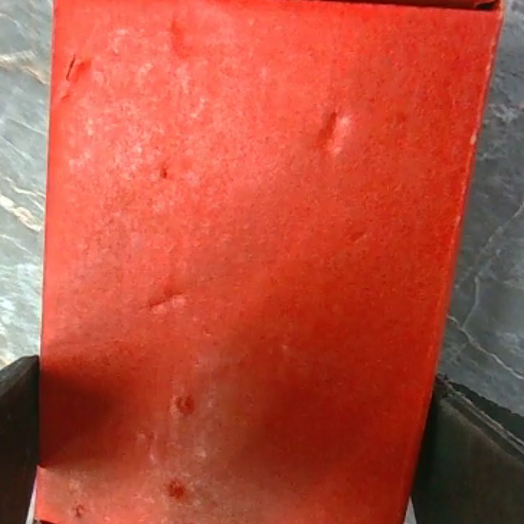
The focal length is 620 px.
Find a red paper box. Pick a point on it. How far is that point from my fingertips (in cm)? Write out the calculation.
Where the fingertips would meet: at (220, 368), depth ≈ 15.0 cm
Red paper box: at (269, 79), depth ≈ 10.7 cm
Forward = object depth - fingertip depth = 10.7 - 15.0 = -4.3 cm
Right of the fingertips ≈ 0.9 cm
Down from the fingertips ≈ -5.5 cm
Distance = √(forward² + right² + down²) = √((-4.3)² + 0.9² + (-5.5)²) = 7.0 cm
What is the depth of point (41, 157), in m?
0.178
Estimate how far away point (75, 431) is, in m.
0.133
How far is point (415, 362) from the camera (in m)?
0.111
